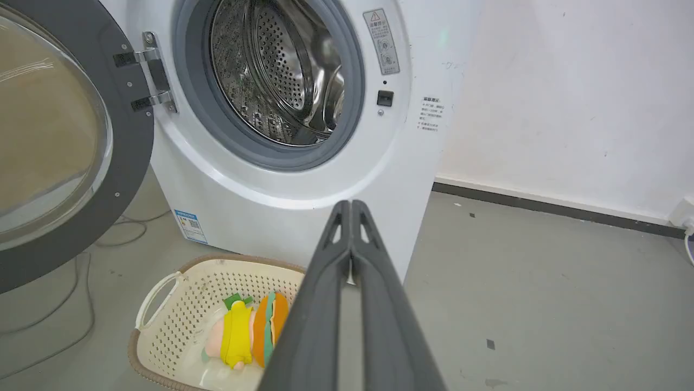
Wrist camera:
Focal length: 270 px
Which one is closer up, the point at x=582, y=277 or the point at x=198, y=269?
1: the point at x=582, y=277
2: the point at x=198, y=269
2
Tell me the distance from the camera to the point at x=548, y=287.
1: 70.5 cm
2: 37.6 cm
1
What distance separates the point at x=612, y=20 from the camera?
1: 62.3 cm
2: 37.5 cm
1
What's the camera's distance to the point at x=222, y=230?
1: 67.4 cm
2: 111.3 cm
1
